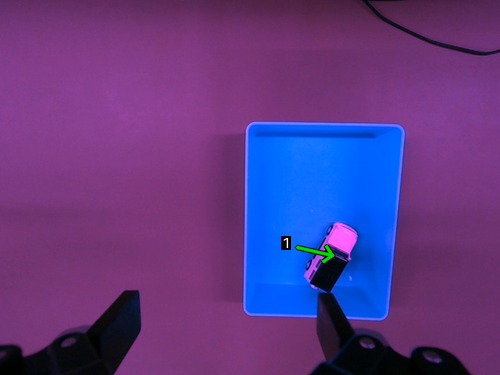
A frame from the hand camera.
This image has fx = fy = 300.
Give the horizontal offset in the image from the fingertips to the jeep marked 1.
right 15.4 cm
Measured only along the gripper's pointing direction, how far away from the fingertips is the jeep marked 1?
35.2 cm
